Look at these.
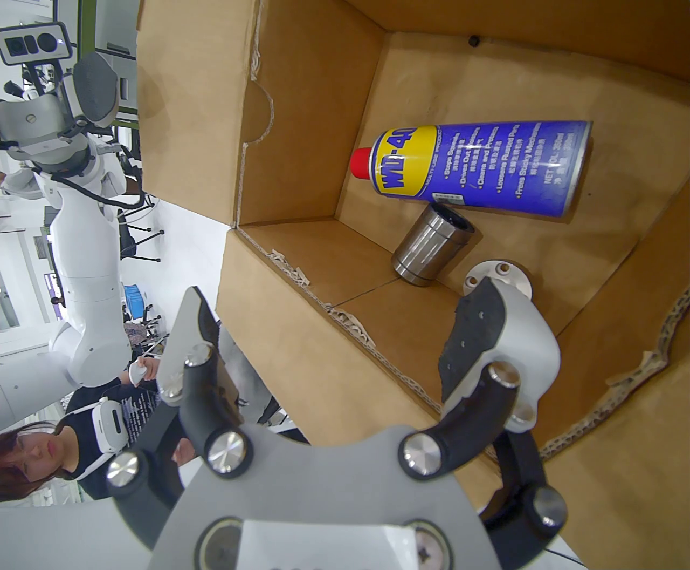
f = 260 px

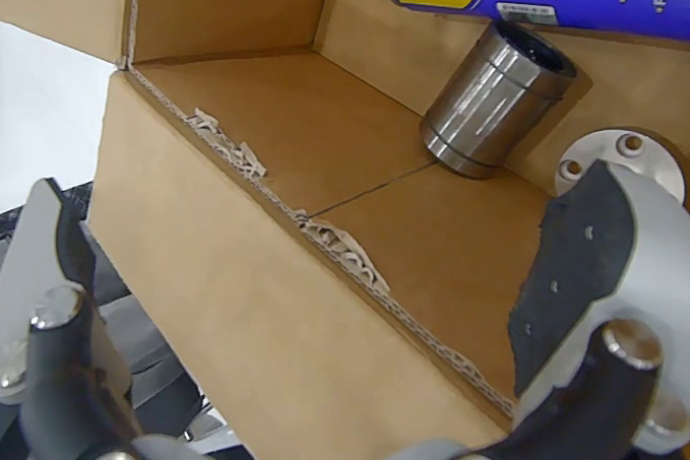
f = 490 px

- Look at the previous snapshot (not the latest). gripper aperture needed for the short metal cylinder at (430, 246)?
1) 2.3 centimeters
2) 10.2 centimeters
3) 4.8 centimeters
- 3
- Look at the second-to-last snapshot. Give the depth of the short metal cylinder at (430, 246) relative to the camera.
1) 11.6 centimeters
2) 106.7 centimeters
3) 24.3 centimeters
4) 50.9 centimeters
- 3
